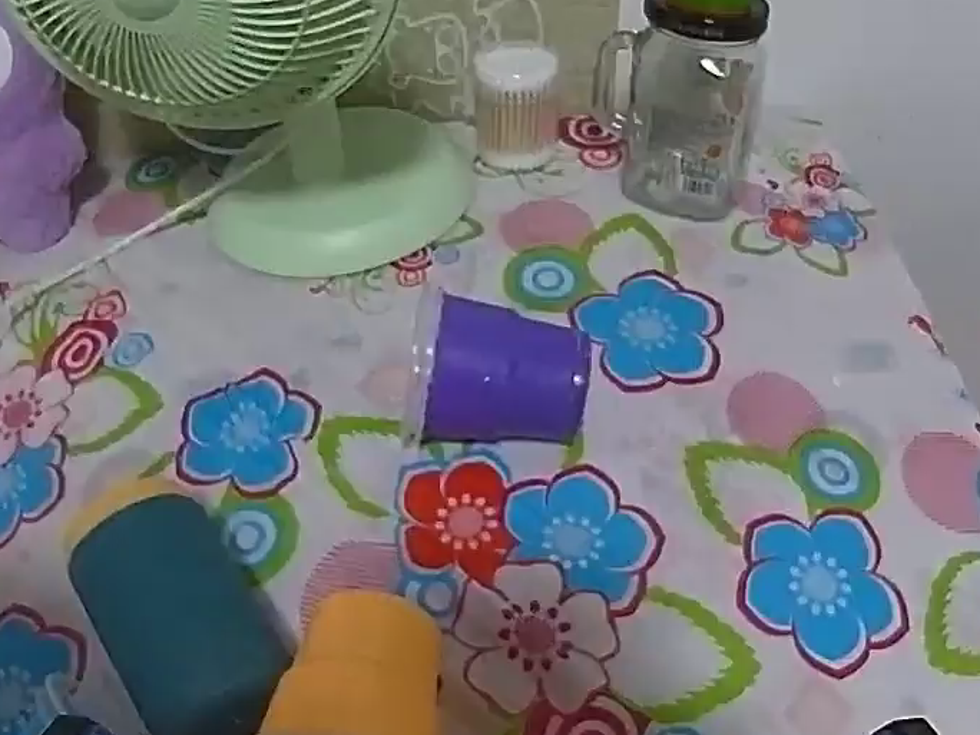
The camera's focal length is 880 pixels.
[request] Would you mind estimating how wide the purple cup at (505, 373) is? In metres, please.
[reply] Best guess: 0.071 m.
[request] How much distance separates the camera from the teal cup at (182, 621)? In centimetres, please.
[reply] The camera is 32.0 cm from the teal cup at (182, 621).
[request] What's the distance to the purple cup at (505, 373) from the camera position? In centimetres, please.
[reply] It's roughly 39.0 cm from the lens.
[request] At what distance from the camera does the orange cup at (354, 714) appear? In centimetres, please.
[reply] The depth is 28.1 cm.
